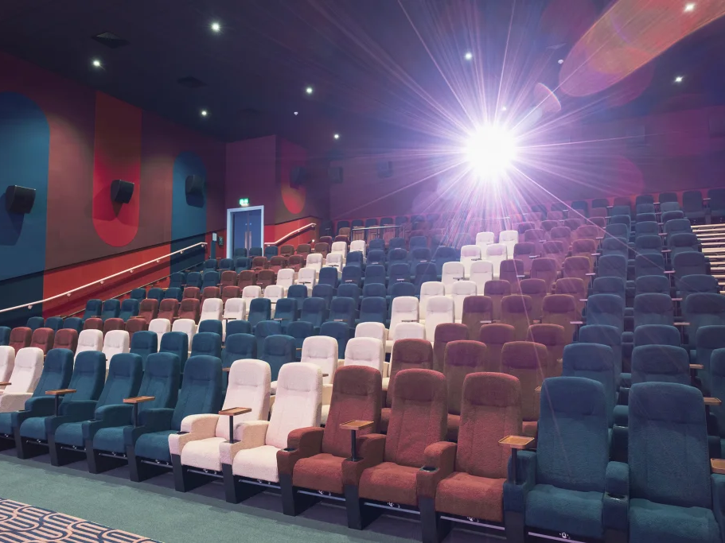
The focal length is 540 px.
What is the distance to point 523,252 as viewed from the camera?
7.44 metres

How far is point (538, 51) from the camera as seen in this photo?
8550mm

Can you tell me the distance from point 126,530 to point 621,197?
35.6 feet

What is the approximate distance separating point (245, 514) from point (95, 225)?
26.1 ft

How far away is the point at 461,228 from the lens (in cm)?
1071

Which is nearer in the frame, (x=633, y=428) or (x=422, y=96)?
(x=633, y=428)

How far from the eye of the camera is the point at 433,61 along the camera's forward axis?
29.1 feet

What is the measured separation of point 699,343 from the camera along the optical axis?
4.05 meters

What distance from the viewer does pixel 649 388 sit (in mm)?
2872

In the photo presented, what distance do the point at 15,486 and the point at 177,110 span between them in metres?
8.71

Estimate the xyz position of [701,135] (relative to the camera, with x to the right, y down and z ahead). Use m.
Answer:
(6.64, -2.67, 10.69)

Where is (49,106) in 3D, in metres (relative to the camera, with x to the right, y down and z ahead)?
(-5.25, -2.76, 8.83)

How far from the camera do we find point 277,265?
974 centimetres

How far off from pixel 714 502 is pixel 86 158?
32.7ft

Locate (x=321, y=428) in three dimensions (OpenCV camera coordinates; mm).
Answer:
(-269, 1014, 3455)

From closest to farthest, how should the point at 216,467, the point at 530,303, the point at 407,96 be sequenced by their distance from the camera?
the point at 216,467 < the point at 530,303 < the point at 407,96

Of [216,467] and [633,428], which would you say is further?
[216,467]

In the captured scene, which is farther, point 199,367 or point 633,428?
point 199,367

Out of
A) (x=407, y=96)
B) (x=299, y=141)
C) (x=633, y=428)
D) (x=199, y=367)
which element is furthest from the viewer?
(x=299, y=141)

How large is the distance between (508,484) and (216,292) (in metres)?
6.31

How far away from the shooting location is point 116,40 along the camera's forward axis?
787 cm

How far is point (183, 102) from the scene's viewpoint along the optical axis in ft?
34.1

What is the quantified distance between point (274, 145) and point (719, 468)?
1151cm
